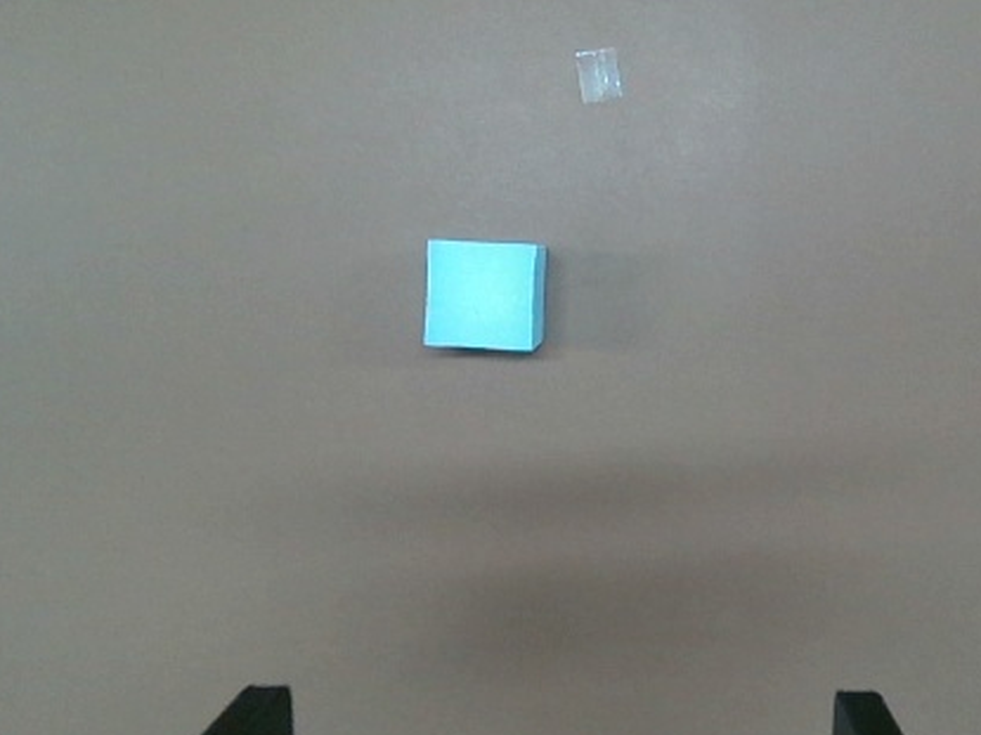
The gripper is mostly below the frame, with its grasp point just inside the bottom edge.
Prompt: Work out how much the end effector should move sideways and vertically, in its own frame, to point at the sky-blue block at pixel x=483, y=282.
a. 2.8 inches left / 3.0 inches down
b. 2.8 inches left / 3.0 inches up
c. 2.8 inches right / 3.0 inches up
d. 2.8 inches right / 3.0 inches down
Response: b.

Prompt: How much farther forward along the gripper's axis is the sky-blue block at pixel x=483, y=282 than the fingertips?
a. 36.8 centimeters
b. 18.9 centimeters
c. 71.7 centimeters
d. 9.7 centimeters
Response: a.

